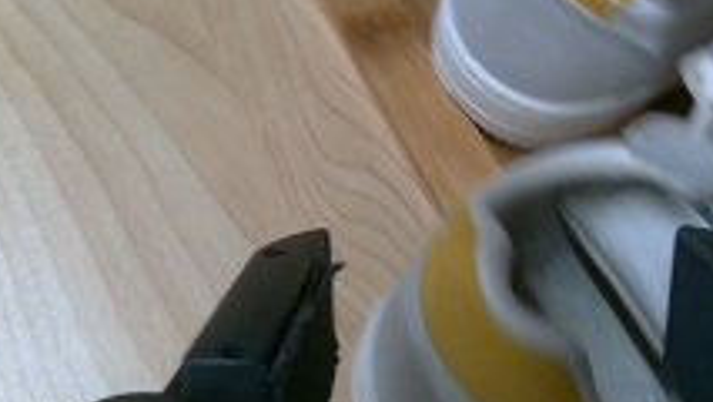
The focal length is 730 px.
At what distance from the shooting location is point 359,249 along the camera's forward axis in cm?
19.7

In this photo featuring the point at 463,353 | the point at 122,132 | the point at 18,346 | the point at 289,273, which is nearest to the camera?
the point at 289,273

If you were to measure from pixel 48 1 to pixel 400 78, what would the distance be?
0.109 meters

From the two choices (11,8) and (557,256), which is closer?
(557,256)

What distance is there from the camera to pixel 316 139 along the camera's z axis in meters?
0.212

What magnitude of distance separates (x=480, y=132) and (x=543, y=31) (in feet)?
0.146

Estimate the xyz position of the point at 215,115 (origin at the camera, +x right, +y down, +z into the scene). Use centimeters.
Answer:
(-3.9, -2.4, 21.6)

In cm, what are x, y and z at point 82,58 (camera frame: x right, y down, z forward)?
(-7.9, -4.1, 22.5)

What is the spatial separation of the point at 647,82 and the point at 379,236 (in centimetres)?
8.0

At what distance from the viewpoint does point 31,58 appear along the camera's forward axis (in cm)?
22.4

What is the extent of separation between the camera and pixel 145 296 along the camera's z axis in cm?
19.2

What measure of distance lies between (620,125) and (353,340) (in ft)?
0.299

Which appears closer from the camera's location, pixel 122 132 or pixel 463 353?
pixel 463 353

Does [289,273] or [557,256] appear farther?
[557,256]

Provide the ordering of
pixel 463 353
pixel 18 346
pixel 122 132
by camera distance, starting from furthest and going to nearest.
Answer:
1. pixel 122 132
2. pixel 18 346
3. pixel 463 353

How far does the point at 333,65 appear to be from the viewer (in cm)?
22.4

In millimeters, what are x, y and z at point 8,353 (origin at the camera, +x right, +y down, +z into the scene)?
(-84, 37, 185)

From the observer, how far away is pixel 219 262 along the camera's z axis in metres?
0.196

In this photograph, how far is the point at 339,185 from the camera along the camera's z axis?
20.6 cm

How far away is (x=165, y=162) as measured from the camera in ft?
0.686

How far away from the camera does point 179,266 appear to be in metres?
0.195

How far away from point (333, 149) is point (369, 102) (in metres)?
0.020

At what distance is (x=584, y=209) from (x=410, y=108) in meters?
0.080
